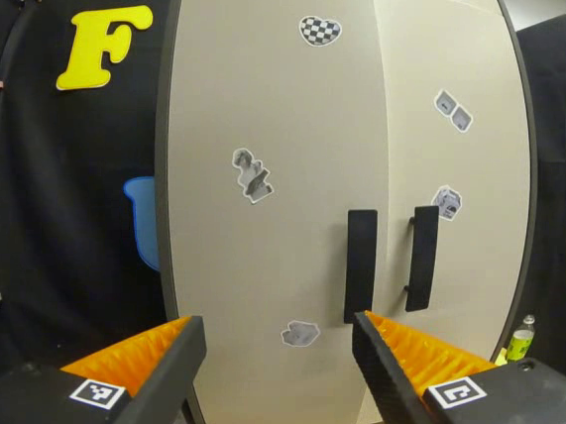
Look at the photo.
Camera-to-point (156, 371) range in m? approximately 0.099m
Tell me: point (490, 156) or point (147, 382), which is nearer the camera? point (147, 382)
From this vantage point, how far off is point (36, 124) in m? approximately 0.707m
